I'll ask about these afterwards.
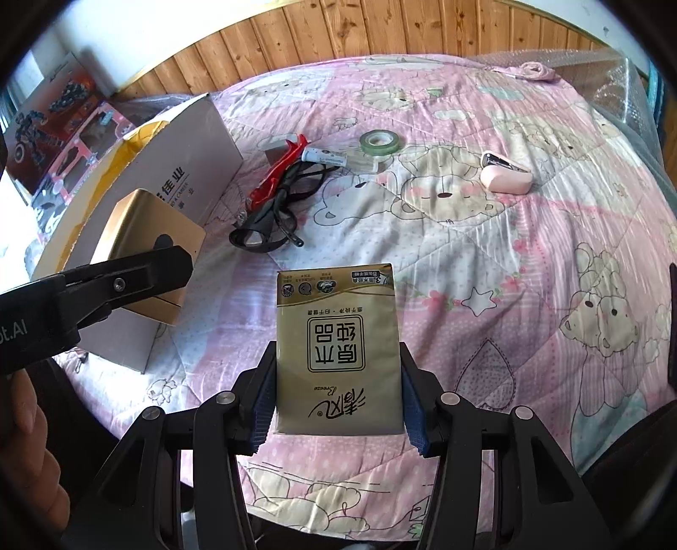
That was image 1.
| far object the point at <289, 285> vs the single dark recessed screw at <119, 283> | point at <289, 285> |
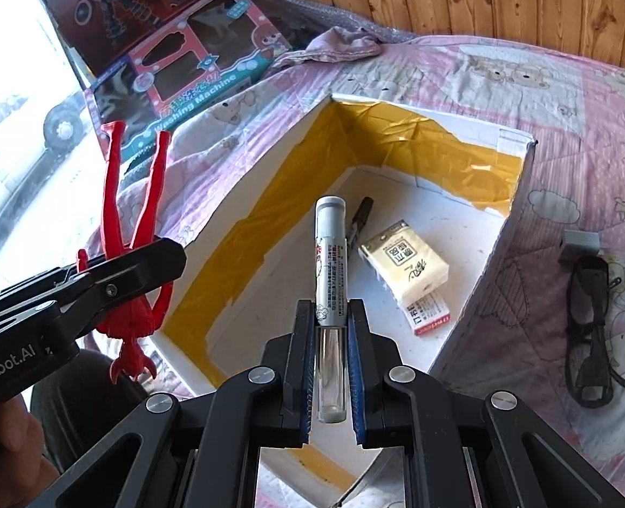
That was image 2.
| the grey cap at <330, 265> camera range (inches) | 5 |
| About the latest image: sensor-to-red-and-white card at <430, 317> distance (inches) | 11 |
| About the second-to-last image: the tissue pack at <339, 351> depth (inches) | 4 |
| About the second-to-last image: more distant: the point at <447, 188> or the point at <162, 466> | point at <447, 188> |
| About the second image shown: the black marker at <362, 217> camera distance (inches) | 15 |
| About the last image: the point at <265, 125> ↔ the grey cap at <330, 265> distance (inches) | 20 |
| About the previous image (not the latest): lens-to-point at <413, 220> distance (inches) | 9 |
